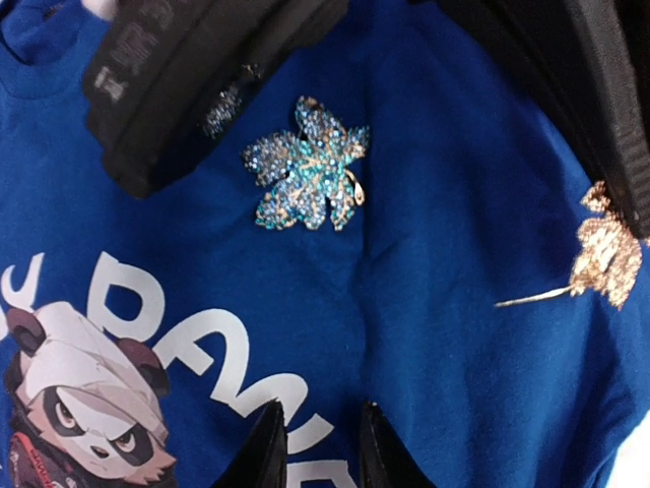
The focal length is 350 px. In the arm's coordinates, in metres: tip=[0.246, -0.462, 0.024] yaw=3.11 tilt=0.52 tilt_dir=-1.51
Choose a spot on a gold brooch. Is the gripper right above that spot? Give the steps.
Gold brooch: at (607, 254)
Going straight down, the gripper lands at: (323, 416)
Offset right in the image ≈ 0.070 m
Offset up in the image ≈ 0.046 m
Image right, in the arm's axes = (cos(yaw), sin(yaw)) = (cos(3.11), sin(3.11)) = (-1.000, 0.032)
Image up, in the arm's axes = (-sin(yaw), cos(yaw)) = (-0.032, -1.000)
Move = offset right × image right + offset up × image up = 0.070 × (-1.000, 0.032) + 0.046 × (-0.032, -1.000) = (-0.071, -0.044) m
Goal = tip + move = (0.246, -0.462) + (-0.071, -0.044) = (0.175, -0.506) m
Distance to move = √((-0.071)² + (-0.044)²) = 0.084 m
Lined up (within 0.02 m)? 0.084 ≥ 0.02, so no
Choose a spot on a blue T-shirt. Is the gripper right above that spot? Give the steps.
Blue T-shirt: at (447, 336)
Going straight down, the gripper lands at: (323, 416)
Offset right in the image ≈ 0.035 m
Offset up in the image ≈ 0.025 m
Image right, in the arm's axes = (cos(yaw), sin(yaw)) = (cos(3.11), sin(3.11)) = (-1.000, 0.032)
Image up, in the arm's axes = (-sin(yaw), cos(yaw)) = (-0.032, -1.000)
Move = offset right × image right + offset up × image up = 0.035 × (-1.000, 0.032) + 0.025 × (-0.032, -1.000) = (-0.036, -0.024) m
Goal = tip + move = (0.246, -0.462) + (-0.036, -0.024) = (0.210, -0.486) m
Distance to move = √((-0.036)² + (-0.024)²) = 0.043 m
Lined up (within 0.02 m)? 0.043 ≥ 0.02, so no
